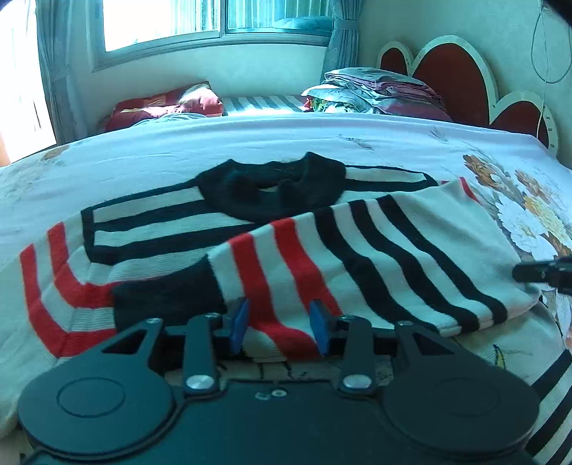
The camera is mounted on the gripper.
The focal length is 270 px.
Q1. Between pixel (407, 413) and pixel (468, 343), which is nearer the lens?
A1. pixel (407, 413)

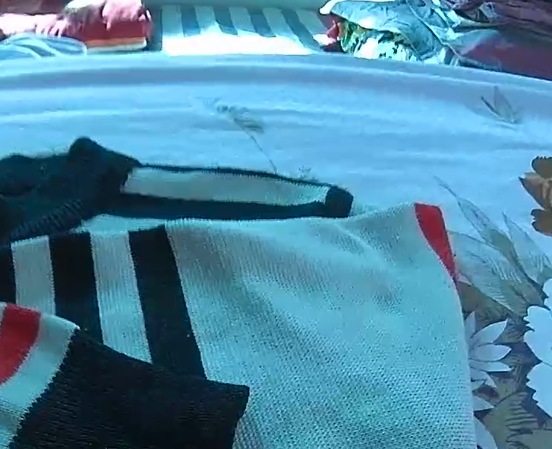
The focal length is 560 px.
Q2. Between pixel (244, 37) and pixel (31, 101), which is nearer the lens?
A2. pixel (31, 101)

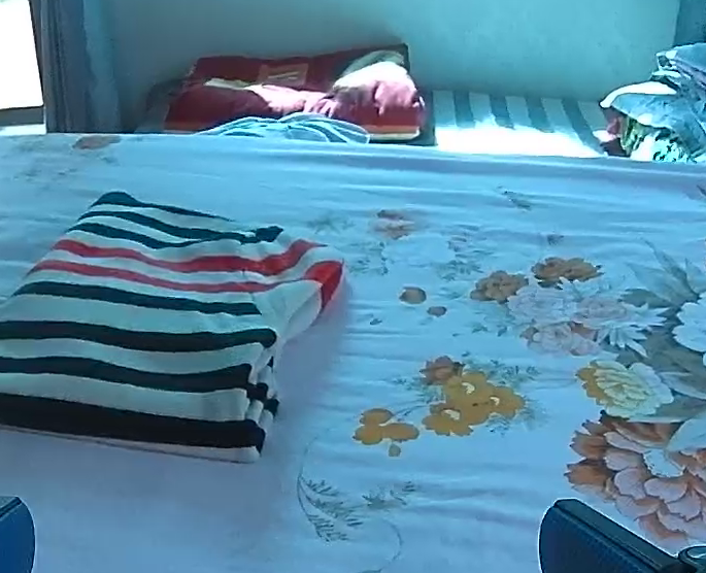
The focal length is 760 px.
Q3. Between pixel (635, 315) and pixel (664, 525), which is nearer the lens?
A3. pixel (664, 525)

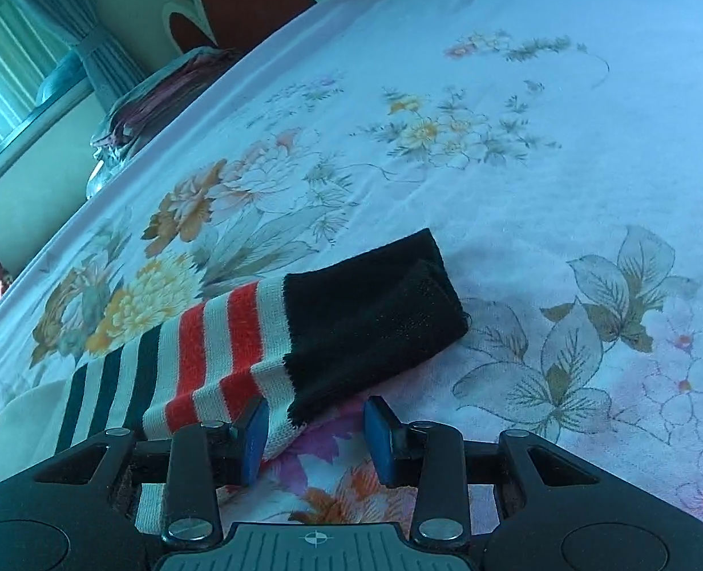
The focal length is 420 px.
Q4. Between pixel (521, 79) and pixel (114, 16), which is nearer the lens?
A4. pixel (521, 79)

